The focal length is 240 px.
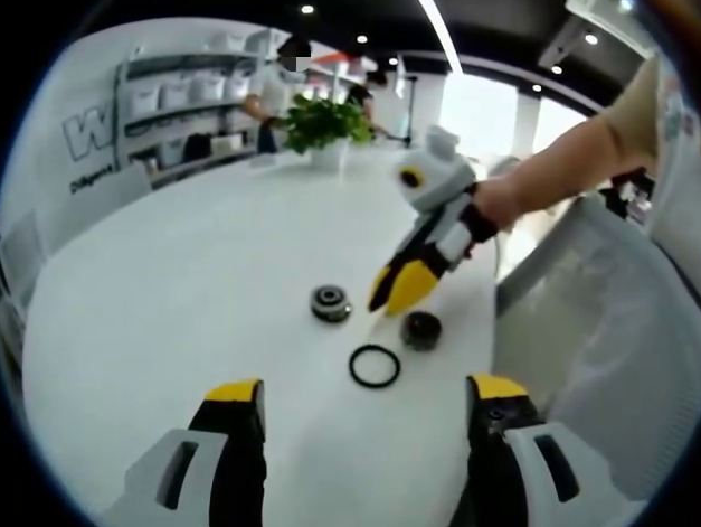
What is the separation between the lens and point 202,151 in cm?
168.8

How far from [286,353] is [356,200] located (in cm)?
42.4

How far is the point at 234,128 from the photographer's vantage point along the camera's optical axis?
7.299ft

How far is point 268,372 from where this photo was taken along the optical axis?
18.7 centimetres

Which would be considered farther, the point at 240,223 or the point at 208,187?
the point at 208,187

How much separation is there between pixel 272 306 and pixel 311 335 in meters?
0.062

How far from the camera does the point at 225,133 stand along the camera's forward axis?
2.175 meters

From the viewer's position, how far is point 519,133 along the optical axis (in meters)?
3.451

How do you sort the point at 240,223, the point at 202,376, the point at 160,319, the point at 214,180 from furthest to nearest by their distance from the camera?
the point at 214,180, the point at 240,223, the point at 160,319, the point at 202,376

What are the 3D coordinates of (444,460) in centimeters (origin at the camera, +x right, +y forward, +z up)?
(6.9, 12.2, -14.8)

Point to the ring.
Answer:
(373, 366)

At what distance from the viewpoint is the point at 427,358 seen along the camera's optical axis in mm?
206

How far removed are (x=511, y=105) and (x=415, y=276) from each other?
18.085 ft

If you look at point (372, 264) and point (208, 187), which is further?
point (208, 187)

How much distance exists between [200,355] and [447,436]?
236 millimetres

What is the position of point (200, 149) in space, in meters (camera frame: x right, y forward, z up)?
(-1.361, 1.661, 1.035)

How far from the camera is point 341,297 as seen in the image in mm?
246

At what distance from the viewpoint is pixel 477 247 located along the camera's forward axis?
396mm
